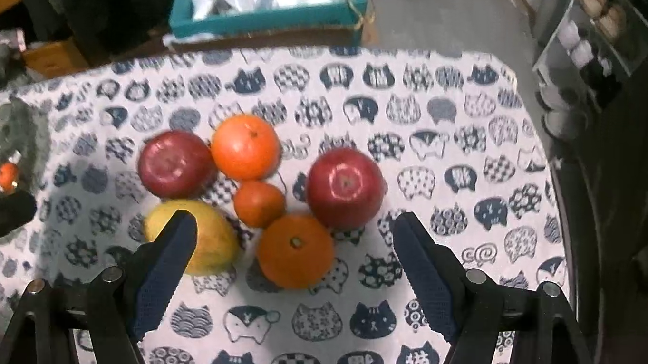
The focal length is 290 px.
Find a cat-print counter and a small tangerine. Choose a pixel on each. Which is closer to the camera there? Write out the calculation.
Cat-print counter: at (450, 126), depth ≈ 30.8 cm
Small tangerine: at (257, 202), depth ≈ 24.6 cm
Comparison: 24.6 < 30.8
Closer to the camera: small tangerine
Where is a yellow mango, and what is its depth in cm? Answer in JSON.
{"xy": [207, 235], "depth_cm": 21.1}
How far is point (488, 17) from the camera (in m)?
1.024
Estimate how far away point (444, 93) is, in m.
0.324
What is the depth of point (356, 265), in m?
0.246
